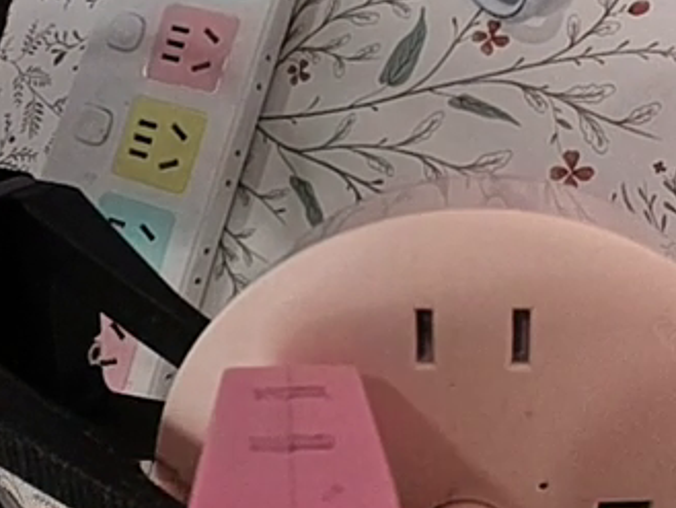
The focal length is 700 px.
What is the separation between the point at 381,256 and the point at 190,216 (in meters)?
0.190

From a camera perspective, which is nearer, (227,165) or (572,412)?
(572,412)

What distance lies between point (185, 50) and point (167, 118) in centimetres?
2.9

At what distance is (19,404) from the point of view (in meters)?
0.098

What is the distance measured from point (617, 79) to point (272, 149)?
145mm

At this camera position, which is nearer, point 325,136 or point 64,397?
point 64,397

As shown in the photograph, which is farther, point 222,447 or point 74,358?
point 74,358

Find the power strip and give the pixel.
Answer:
(192, 70)

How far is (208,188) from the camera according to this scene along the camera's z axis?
26.9cm

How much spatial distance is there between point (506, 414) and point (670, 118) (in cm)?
16.2

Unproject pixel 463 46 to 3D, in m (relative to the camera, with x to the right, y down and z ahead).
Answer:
(0.049, -0.078, 0.258)

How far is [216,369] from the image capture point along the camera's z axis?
99 millimetres

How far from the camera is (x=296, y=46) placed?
0.299 metres

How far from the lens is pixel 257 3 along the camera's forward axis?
26.9 centimetres

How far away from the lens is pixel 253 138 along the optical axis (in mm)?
302

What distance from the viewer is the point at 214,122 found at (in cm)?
27.0

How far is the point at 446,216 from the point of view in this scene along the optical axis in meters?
0.087

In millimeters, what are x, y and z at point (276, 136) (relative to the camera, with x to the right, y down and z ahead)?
(-26, -50, 295)
